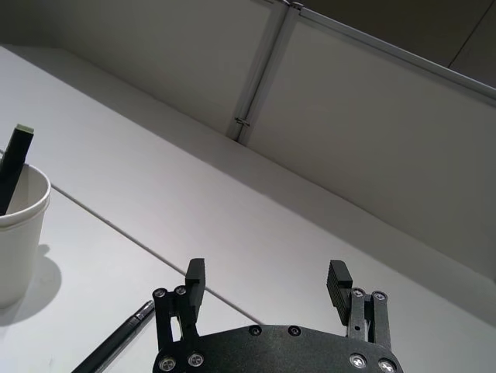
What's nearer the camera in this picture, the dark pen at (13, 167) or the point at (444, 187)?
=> the dark pen at (13, 167)
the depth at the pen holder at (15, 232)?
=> 0.243m
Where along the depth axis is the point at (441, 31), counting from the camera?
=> 1.933m
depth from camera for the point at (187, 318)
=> 0.141m
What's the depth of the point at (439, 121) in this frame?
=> 0.700m
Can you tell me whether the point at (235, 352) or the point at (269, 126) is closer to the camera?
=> the point at (235, 352)
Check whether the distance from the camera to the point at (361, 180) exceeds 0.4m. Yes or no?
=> yes
